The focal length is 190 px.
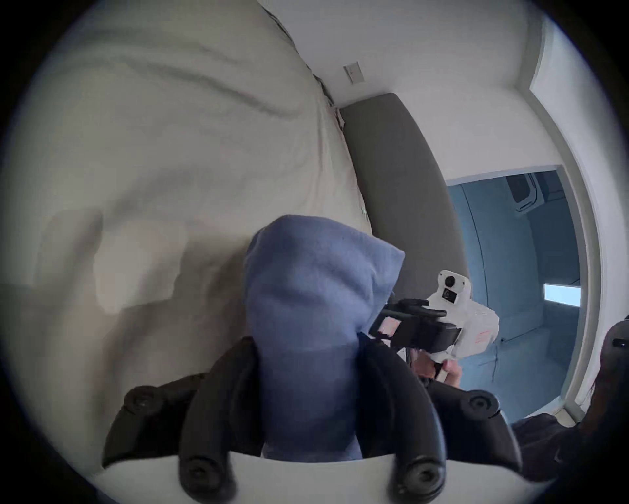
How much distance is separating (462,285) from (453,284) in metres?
0.015

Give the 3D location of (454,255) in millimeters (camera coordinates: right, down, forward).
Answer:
(719, 14, 784)

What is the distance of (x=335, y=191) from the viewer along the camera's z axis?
19.16 inches

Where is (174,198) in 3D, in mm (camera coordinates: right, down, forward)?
(-93, -36, 98)

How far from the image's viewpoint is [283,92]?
0.304 meters

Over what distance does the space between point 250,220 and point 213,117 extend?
0.111 metres

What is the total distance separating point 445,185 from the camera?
0.828 meters

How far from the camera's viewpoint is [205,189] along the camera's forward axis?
122 mm

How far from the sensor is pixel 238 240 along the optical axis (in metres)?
0.150

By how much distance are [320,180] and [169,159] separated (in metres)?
0.325

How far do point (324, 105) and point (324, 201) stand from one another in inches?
29.03

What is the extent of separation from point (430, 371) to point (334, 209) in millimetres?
386

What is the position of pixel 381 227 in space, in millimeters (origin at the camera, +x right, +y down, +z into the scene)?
(364, -136, 972)

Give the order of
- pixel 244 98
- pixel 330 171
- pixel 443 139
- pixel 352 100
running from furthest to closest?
pixel 352 100 → pixel 443 139 → pixel 330 171 → pixel 244 98

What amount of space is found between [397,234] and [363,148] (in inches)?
23.63

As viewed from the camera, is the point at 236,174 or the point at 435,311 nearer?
the point at 236,174

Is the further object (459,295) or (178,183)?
(459,295)

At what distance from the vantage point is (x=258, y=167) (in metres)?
0.189

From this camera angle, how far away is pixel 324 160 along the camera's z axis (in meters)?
0.452

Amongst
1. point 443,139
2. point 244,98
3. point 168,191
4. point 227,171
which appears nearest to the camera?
point 168,191

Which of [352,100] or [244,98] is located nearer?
[244,98]

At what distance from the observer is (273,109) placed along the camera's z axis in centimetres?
24.4

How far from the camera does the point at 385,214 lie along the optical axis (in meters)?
0.970
